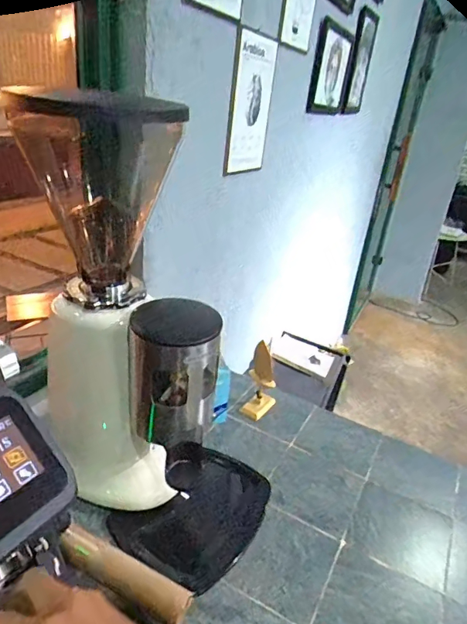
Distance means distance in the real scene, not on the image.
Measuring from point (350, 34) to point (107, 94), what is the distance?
107.7cm

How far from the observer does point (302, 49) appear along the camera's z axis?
1210 mm

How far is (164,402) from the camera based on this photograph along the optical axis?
0.603 metres

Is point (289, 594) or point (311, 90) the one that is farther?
point (311, 90)

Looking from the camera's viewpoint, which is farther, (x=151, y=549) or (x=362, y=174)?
(x=362, y=174)

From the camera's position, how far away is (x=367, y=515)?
746 millimetres

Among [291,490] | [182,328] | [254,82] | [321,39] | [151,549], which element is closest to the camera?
[182,328]

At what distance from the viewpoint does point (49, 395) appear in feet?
2.217

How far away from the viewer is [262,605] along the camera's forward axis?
0.594m

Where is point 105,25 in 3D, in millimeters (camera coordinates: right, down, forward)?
(-202, -451, 697)

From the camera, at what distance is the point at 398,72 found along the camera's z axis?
248.8cm

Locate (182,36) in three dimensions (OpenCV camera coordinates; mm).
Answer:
(-93, -504, 809)

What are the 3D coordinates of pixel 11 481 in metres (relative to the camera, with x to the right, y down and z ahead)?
(-0.162, 0.123, 0.322)

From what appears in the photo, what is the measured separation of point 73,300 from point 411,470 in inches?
27.31

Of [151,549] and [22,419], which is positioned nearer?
[22,419]

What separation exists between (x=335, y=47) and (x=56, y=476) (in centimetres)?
149.2

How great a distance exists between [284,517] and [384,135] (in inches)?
98.93

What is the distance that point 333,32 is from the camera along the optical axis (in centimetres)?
132.7

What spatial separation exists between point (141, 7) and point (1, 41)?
0.718ft

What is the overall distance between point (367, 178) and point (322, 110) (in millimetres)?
1188

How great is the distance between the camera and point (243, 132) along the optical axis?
1.059m

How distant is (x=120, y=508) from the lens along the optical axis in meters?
0.688

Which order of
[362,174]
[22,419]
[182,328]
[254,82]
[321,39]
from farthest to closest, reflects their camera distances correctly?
1. [362,174]
2. [321,39]
3. [254,82]
4. [182,328]
5. [22,419]
